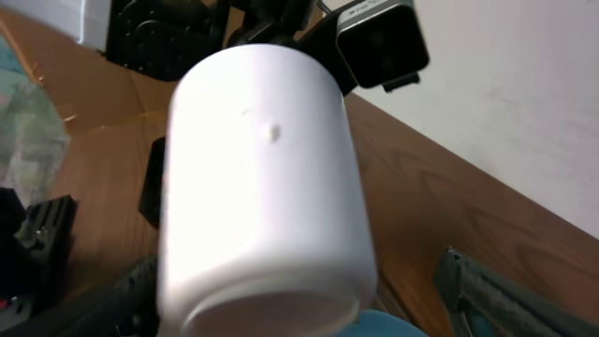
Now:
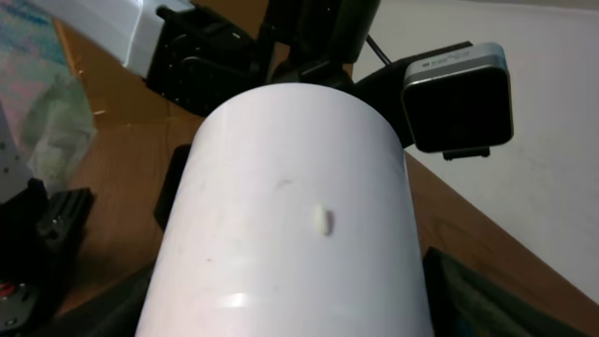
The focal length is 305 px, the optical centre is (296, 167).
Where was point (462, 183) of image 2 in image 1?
[444, 134]
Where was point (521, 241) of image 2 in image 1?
[506, 181]
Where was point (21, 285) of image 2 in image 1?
[14, 299]
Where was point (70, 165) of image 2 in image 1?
[50, 177]
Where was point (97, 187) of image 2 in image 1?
[78, 193]
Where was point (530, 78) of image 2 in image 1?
[496, 15]
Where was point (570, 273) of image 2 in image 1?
[553, 204]
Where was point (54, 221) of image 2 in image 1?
[38, 232]
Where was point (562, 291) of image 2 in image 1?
[547, 222]
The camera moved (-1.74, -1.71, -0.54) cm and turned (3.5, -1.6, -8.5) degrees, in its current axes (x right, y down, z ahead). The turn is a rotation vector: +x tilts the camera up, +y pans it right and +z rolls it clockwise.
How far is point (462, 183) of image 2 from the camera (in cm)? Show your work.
In image 1: (444, 134)
Lens distortion: small
Without the rotation = (444, 134) rotated by (-3.5, 1.6, 8.5) degrees = (456, 175)
Disparity in y = 175 - 183 = -8 px, too small to triangulate
Depth ≈ 63.5 cm
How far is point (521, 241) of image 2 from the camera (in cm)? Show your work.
In image 1: (506, 181)
Lens distortion: small
Without the rotation = (506, 181) rotated by (-3.5, 1.6, 8.5) degrees = (515, 233)
Disparity in y = 233 - 241 = -8 px, too small to triangulate
Depth ≈ 52.1 cm
